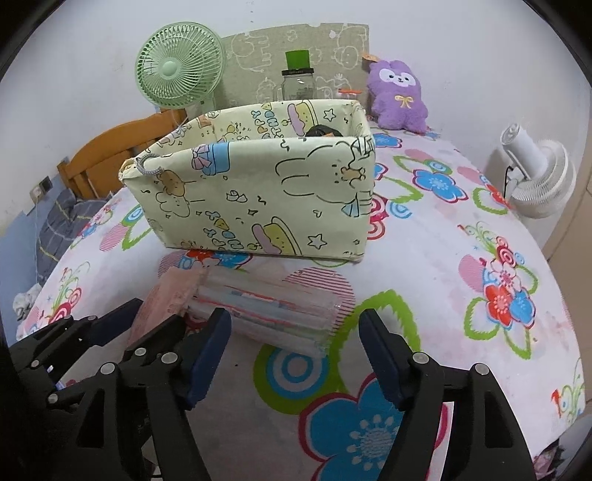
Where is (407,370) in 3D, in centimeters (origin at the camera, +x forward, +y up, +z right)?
(6.7, -4.2, 4.1)

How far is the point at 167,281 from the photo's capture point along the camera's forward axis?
0.543 feet

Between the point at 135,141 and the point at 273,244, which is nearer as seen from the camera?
the point at 273,244

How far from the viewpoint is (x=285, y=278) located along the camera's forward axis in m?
0.17

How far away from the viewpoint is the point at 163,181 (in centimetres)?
13.8

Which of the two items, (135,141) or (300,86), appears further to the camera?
(135,141)

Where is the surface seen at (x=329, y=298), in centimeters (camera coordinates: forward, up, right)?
(15.4, -3.1, 2.5)

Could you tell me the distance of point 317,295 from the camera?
0.15 m

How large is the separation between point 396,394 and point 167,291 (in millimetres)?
166

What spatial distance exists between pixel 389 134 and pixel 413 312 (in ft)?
1.33

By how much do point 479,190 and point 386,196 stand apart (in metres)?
0.17

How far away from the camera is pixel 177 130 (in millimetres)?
199

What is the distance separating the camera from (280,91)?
51.8 centimetres

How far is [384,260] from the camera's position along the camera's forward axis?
173 mm

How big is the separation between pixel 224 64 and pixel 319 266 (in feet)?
1.50

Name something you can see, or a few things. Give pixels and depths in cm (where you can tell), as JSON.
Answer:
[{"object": "purple plush", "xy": [400, 96], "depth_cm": 37.6}, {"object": "green fan", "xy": [178, 70]}, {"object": "box", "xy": [259, 196], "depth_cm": 14.2}, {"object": "white fan", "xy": [537, 174]}, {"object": "green lid", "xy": [298, 60], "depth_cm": 35.6}]

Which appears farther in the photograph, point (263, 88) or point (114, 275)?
point (263, 88)

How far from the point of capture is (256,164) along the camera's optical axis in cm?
12.4
